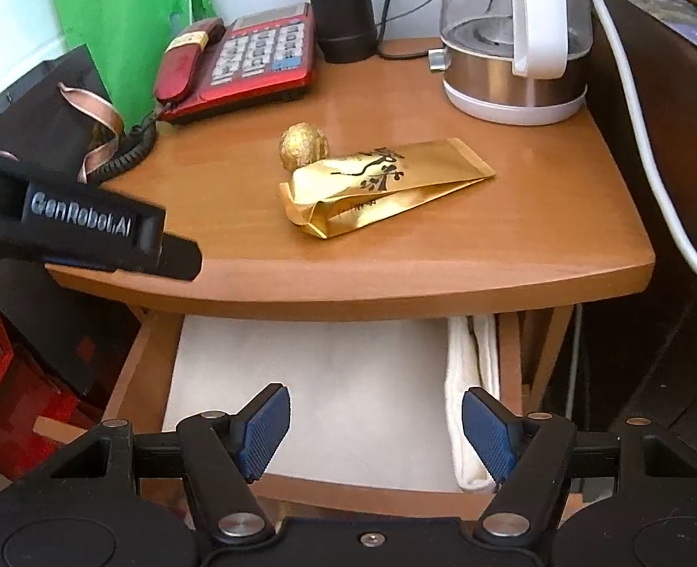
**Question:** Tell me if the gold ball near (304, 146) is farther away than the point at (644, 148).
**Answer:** yep

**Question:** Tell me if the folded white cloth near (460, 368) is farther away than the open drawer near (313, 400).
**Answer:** nope

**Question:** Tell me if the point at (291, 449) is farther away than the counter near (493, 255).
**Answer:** yep

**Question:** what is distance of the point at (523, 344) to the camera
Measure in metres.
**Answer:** 0.381 m

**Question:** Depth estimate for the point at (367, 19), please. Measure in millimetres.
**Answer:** 455 mm

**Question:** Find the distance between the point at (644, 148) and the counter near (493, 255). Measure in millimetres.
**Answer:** 113 mm

